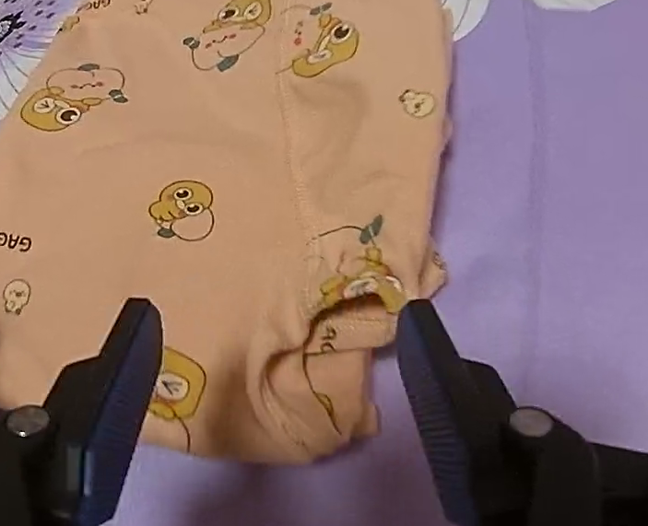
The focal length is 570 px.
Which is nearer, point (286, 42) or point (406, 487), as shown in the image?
point (406, 487)

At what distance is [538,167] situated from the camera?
0.703 feet

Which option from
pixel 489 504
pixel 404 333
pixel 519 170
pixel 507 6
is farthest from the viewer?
pixel 507 6

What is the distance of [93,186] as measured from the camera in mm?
212

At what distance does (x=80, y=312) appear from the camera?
188mm

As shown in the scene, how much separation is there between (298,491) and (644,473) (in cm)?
11.5

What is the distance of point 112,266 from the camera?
7.68 inches

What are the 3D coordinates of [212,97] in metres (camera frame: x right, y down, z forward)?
(-0.048, -0.072, 0.235)

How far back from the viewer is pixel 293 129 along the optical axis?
0.706ft

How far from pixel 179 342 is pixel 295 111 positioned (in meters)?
0.101

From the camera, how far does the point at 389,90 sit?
0.667 feet

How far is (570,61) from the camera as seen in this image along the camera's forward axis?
9.49 inches

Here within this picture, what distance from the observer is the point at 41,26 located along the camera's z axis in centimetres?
32.4

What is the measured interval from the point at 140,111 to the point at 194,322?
4.21 inches

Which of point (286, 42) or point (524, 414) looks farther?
point (286, 42)

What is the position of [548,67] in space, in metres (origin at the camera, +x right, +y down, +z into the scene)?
(0.108, -0.088, 0.241)

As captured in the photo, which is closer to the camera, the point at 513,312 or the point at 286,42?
the point at 513,312

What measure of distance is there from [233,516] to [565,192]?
0.549ft

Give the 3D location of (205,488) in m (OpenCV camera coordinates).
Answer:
(-0.037, 0.075, 0.172)

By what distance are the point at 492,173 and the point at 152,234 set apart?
0.132 metres

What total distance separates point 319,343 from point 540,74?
16.5cm

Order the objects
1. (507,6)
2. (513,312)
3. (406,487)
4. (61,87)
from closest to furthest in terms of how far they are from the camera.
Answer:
(406,487) < (513,312) < (61,87) < (507,6)

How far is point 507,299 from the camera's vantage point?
0.616 feet
